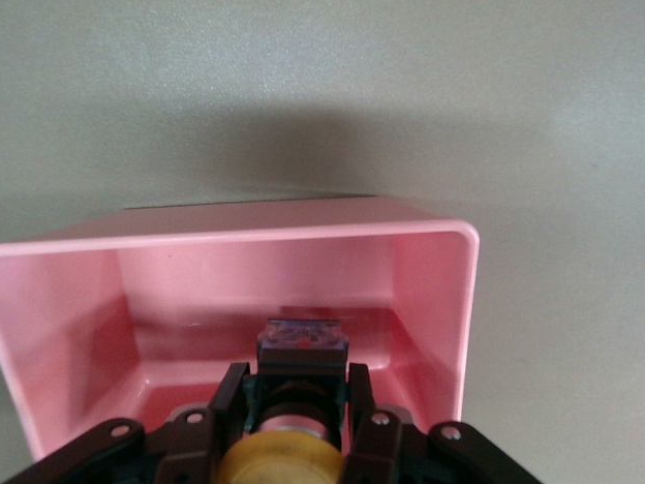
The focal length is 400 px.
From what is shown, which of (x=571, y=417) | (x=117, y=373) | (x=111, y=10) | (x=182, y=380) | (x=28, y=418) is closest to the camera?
(x=28, y=418)

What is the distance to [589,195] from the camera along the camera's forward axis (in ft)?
0.636

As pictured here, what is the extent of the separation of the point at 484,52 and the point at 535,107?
0.035 meters

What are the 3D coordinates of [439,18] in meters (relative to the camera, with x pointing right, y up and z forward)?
(0.048, 0.092, 0.163)

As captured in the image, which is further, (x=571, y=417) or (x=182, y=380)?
(x=571, y=417)

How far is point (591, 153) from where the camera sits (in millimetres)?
187

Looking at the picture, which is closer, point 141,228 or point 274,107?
point 141,228

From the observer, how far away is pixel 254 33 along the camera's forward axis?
16.0 centimetres

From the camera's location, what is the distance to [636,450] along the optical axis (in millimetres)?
252

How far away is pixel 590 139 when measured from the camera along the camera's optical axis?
0.185 m

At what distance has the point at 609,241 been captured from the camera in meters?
0.203

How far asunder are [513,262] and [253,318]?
13.4cm

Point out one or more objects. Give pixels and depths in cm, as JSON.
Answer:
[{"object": "yellow button", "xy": [278, 463], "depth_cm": 10.3}]

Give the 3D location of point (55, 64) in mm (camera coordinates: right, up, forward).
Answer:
(-105, 70, 158)

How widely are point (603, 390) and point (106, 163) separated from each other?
29.3 cm

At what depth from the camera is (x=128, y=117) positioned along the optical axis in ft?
0.543

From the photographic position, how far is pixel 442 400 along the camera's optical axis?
14.9 centimetres

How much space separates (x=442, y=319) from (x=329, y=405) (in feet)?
0.165
